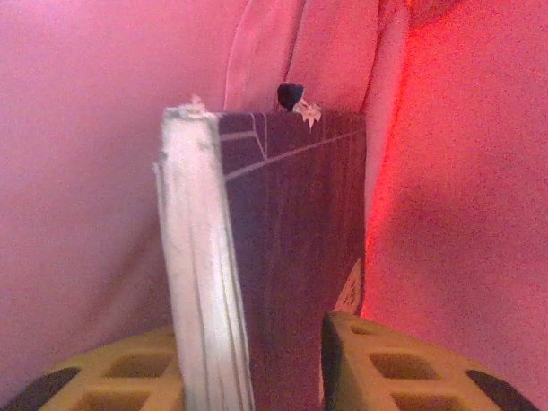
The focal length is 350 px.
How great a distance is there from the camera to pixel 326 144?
110mm

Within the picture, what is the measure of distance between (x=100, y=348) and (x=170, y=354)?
0.01 metres

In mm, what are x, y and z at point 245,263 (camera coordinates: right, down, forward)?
(-5, 9, 58)

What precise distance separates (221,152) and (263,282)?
2.7cm

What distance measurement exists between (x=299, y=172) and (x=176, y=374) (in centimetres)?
5.0

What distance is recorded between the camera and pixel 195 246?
0.05 m

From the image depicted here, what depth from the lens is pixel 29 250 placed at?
6.1cm

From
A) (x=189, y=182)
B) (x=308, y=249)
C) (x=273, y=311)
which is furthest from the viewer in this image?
(x=308, y=249)

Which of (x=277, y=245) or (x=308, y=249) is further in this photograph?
(x=308, y=249)

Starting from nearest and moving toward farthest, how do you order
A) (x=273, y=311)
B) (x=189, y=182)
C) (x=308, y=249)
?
(x=189, y=182) < (x=273, y=311) < (x=308, y=249)

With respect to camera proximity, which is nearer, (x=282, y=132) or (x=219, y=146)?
(x=219, y=146)

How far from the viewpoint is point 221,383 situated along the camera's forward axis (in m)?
0.06

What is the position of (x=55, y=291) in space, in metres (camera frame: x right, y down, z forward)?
(-0.041, 0.016, 0.066)

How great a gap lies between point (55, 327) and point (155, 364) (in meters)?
0.02

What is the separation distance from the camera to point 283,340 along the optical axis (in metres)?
0.08

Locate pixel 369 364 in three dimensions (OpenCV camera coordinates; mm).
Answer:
(18, 30, 66)

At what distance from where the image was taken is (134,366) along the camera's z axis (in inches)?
2.76

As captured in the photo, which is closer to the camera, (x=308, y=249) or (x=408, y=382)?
(x=408, y=382)

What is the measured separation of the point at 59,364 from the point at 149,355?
0.02 meters

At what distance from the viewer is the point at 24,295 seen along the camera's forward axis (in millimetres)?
62

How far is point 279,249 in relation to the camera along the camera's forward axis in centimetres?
7.3

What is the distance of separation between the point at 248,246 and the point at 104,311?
4.0cm

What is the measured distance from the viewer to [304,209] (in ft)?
0.29
